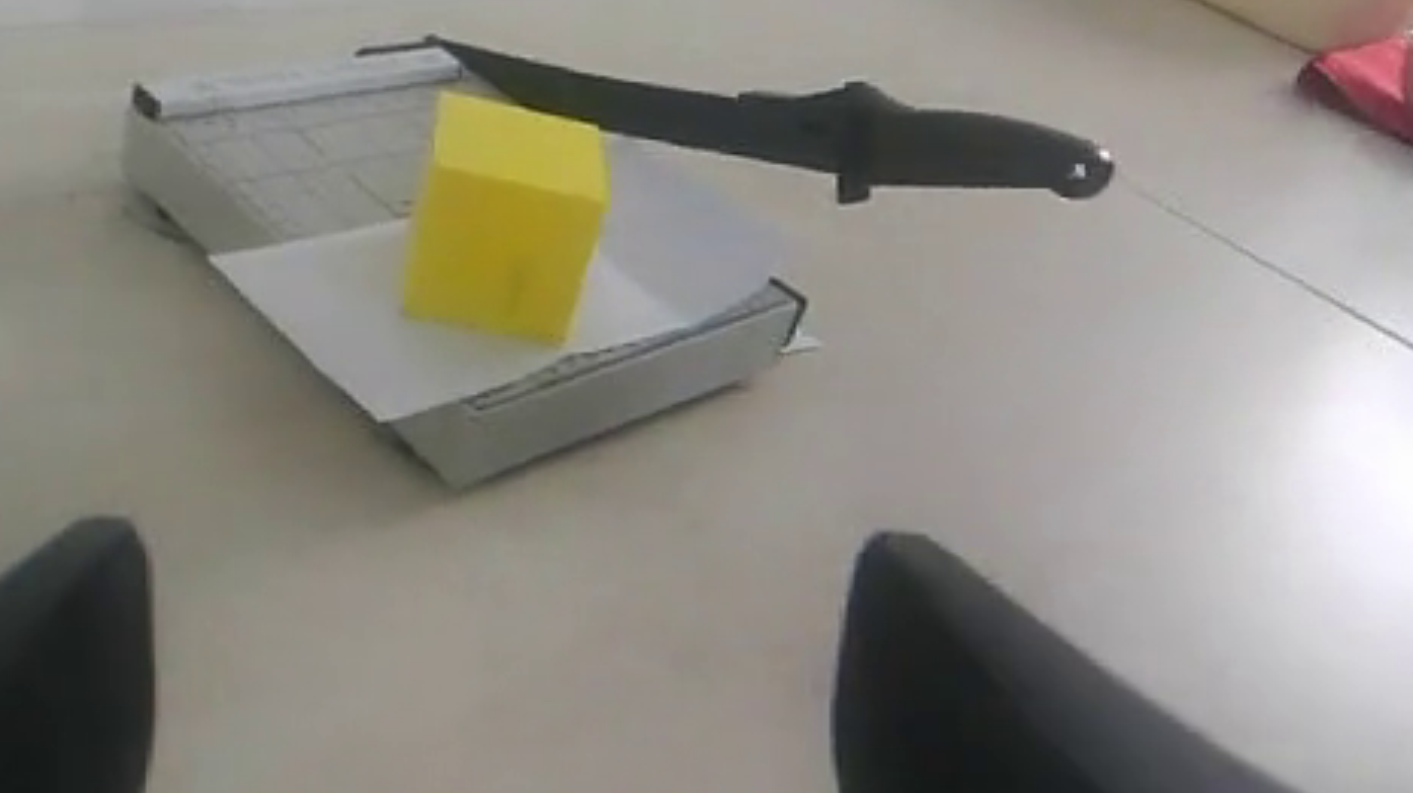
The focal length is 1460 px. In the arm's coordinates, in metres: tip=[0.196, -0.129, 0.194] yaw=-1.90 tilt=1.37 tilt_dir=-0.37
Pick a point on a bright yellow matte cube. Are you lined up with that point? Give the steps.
Bright yellow matte cube: pixel (508, 214)
Going straight down, the gripper lands: below the image
Error right in the image ≈ 0.039 m
Error up in the image ≈ 0.342 m
Image right, in the arm's axes = (cos(yaw), sin(yaw)) = (cos(-1.90), sin(-1.90)) = (-0.323, -0.946)
Image up, in the arm's axes = (-sin(yaw), cos(yaw)) = (0.946, -0.323)
Move = error right * image right + error up * image up = 0.039 * (-0.323, -0.946) + 0.342 * (0.946, -0.323) = (0.311, -0.147) m
New position = tip + move = (0.196, -0.129) + (0.311, -0.147) = (0.507, -0.276) m
Distance to move = sqrt(0.311^2 + (-0.147)^2) = 0.344 m
Lined up (within 0.02 m)? 0.344 >= 0.02, so no
